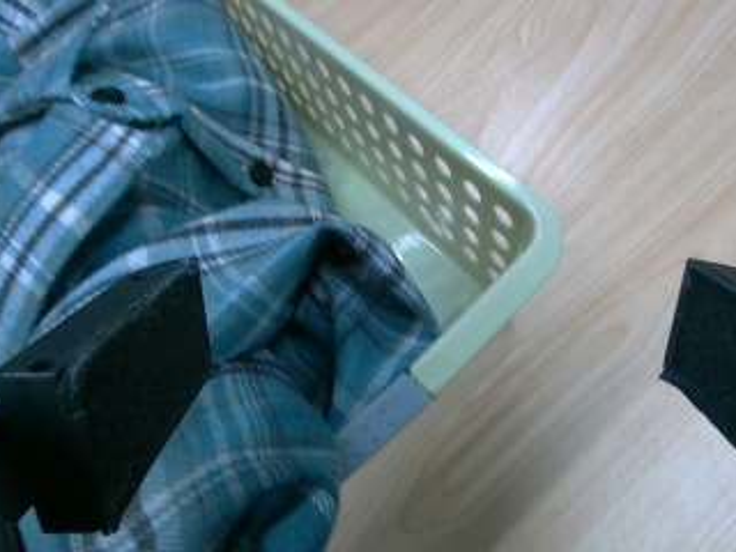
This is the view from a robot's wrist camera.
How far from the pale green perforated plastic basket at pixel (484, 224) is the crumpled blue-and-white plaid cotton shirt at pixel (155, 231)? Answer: 11.4 centimeters.
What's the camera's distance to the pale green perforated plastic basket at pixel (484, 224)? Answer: 18.5 centimeters.
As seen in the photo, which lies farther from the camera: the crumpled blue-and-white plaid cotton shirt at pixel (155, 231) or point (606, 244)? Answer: Point (606, 244).
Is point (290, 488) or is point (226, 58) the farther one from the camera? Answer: Point (226, 58).
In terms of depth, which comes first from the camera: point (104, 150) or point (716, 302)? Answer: Point (716, 302).
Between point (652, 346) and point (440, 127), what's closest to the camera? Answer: Point (440, 127).
